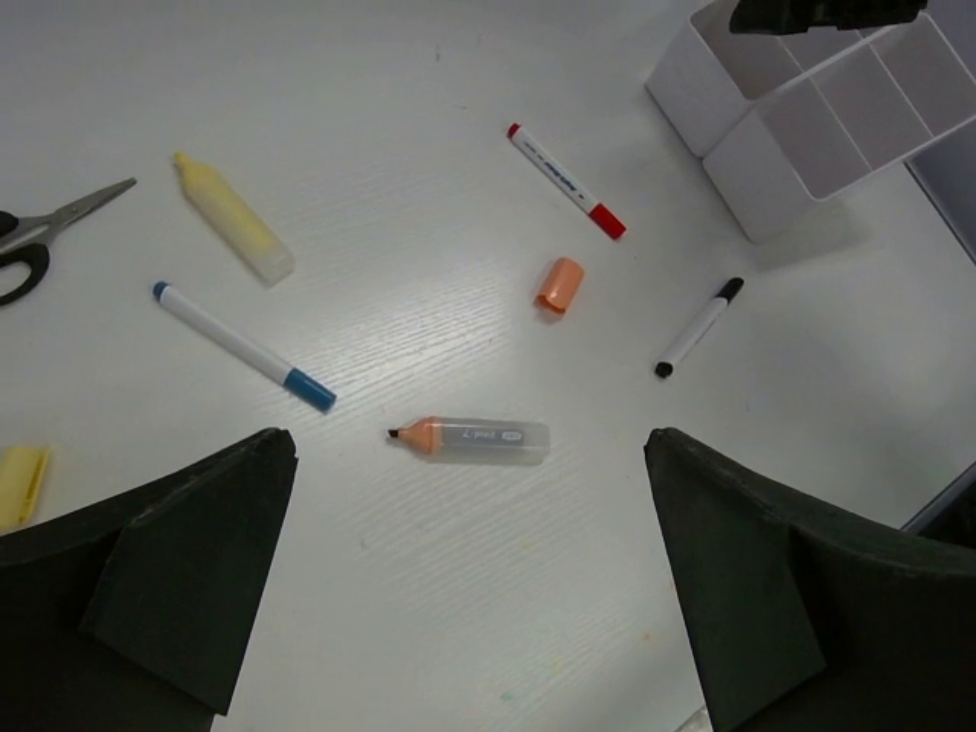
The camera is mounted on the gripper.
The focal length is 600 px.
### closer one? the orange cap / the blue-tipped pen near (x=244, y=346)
The blue-tipped pen

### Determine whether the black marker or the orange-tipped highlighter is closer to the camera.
The orange-tipped highlighter

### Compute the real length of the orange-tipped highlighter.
10.3cm

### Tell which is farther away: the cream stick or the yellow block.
The cream stick

